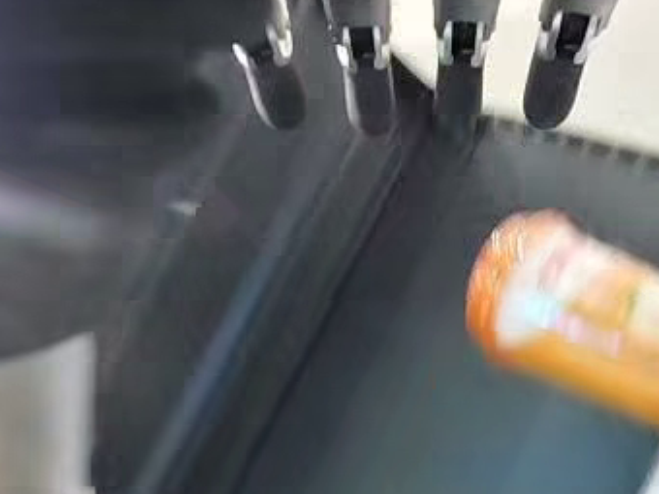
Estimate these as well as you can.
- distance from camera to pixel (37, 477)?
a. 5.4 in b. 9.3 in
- a
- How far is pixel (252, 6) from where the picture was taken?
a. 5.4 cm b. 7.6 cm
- b
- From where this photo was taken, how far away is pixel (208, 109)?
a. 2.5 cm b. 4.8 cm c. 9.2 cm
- c
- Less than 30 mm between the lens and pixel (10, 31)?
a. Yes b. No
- b
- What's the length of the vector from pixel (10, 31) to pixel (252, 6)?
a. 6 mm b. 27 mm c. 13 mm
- b
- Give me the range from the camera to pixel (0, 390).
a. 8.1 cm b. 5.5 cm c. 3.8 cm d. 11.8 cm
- d
